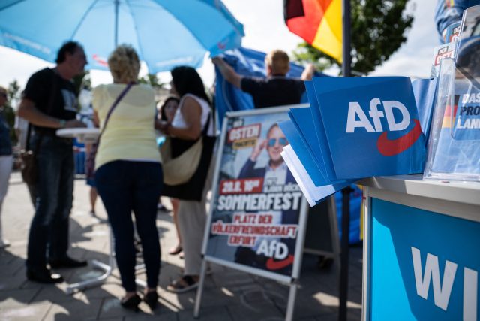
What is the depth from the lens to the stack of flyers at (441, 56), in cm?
95.8
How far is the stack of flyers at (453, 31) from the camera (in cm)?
95.5
